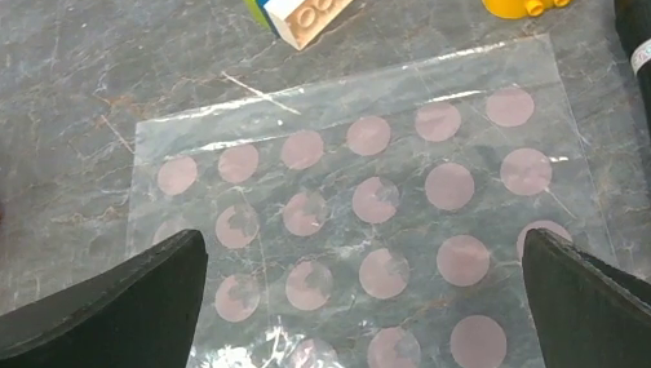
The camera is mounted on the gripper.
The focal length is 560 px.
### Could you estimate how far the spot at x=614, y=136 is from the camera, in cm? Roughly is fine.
Around 28 centimeters.

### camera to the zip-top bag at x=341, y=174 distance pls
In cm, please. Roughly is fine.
Around 31 centimeters.

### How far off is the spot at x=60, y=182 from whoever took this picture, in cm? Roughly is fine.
Around 37 centimeters.

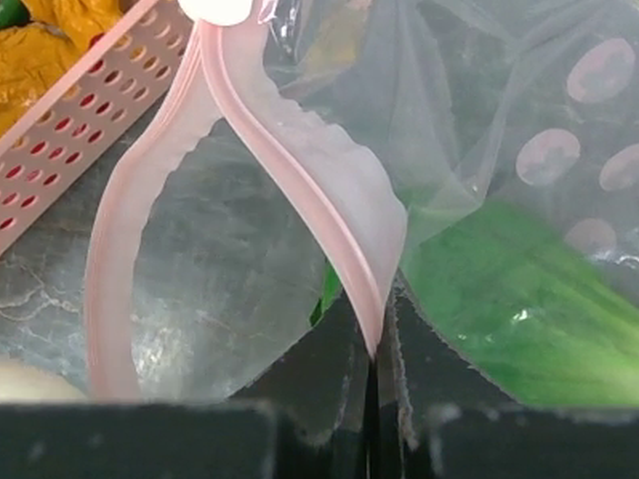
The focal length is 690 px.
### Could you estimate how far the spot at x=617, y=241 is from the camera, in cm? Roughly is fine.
Around 30 centimeters.

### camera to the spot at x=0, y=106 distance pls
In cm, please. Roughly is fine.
Around 35 centimeters.

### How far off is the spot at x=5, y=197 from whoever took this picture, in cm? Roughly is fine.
Around 32 centimeters.

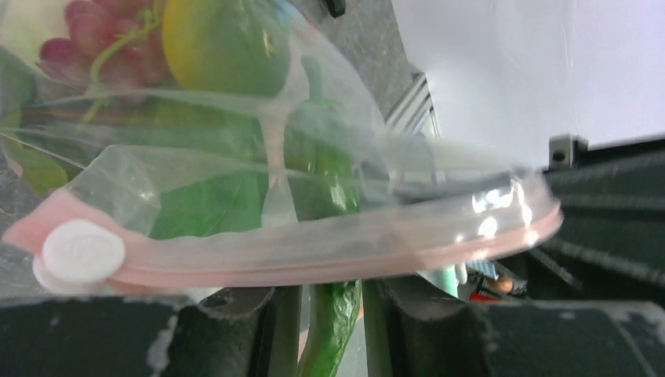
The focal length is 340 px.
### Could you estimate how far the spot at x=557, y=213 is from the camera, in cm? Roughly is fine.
Around 10 centimeters.

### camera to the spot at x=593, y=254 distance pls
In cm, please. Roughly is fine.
Around 10 centimeters.

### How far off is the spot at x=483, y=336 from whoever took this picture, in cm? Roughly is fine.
Around 3 centimeters.

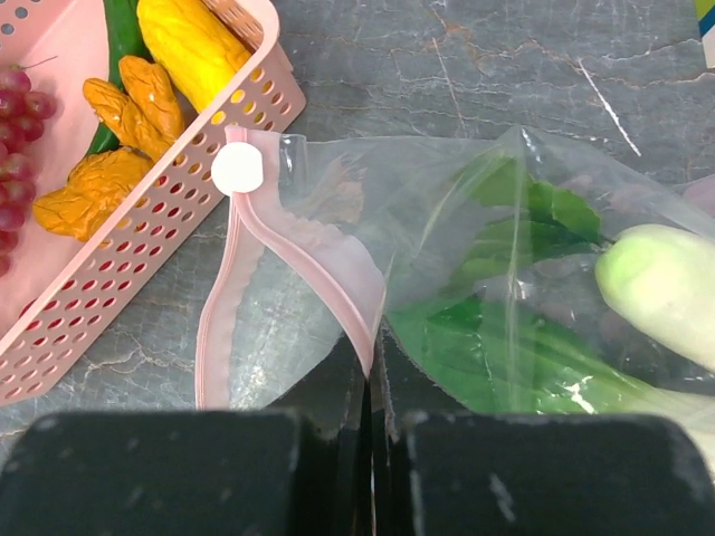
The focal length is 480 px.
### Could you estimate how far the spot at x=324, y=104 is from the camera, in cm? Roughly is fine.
Around 31 centimeters.

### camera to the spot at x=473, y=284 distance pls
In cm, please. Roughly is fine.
Around 29 centimeters.

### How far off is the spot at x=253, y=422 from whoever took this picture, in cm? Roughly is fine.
Around 3 centimeters.

